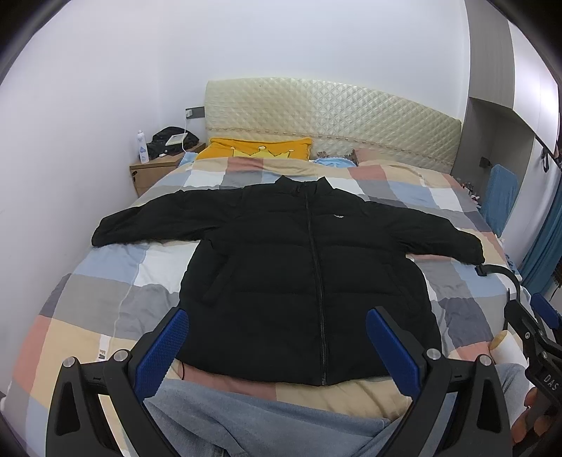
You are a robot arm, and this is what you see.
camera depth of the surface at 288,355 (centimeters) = 31
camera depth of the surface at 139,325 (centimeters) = 37
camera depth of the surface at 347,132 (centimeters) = 115
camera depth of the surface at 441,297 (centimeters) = 45
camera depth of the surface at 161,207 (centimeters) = 61
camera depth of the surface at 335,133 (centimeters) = 117
